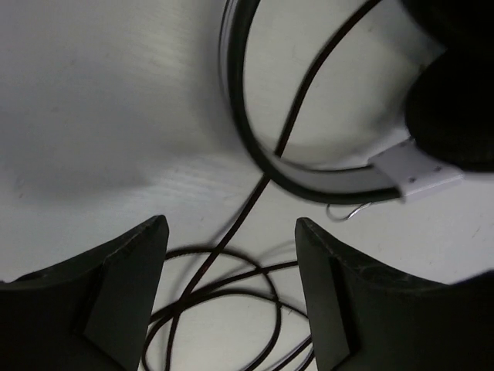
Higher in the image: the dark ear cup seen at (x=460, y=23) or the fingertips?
The dark ear cup seen at (x=460, y=23)
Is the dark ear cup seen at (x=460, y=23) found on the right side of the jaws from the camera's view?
Yes
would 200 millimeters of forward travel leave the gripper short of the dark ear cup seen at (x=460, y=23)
No
